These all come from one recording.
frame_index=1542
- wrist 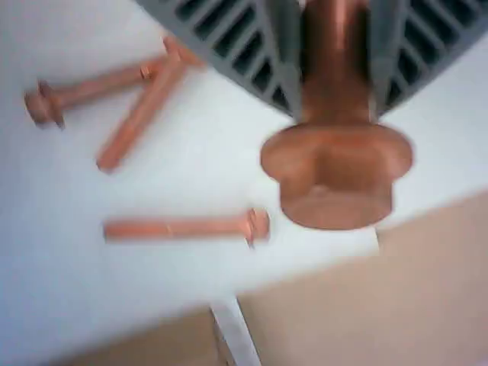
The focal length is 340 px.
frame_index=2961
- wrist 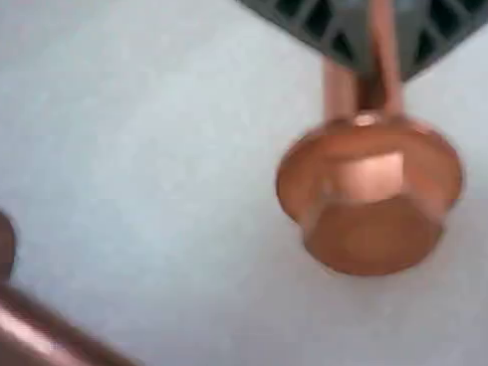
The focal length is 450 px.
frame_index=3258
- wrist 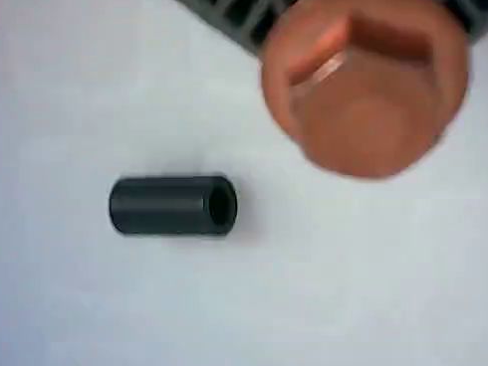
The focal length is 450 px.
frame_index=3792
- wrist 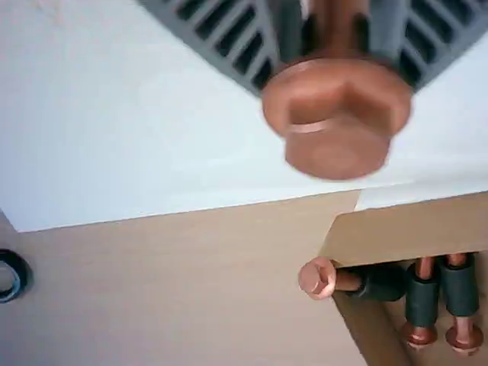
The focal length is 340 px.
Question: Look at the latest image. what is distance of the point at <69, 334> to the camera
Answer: About 25.0 centimetres

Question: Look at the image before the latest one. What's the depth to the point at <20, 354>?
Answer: About 21.2 centimetres

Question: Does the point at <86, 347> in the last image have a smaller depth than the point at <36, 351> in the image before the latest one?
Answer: Nope

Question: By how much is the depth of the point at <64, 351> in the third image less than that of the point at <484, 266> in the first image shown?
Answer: 4.1 centimetres

